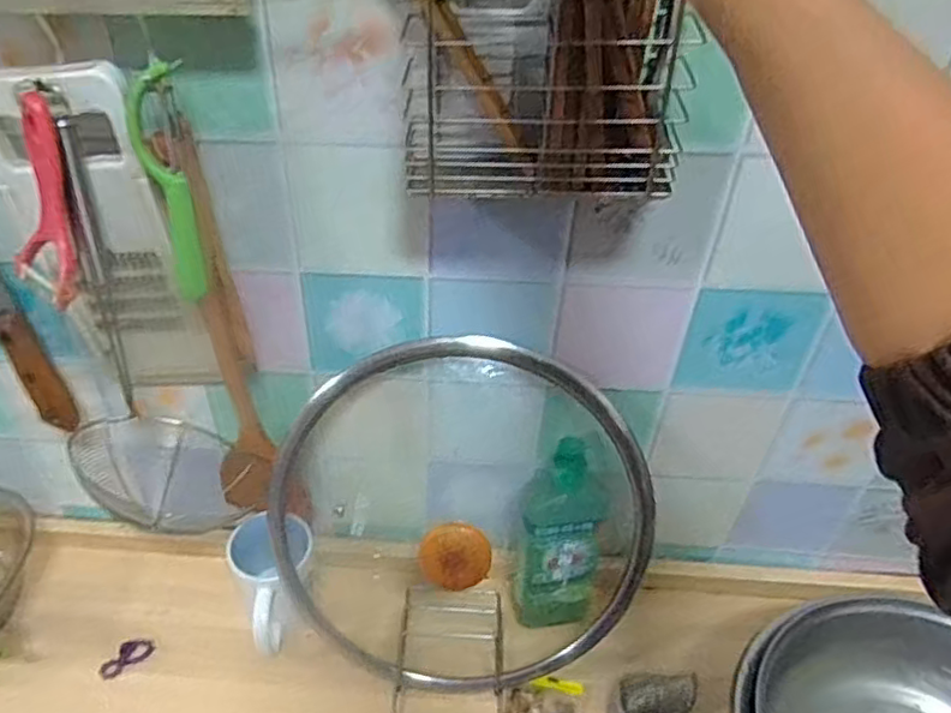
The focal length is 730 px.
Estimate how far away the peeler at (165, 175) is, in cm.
48.0
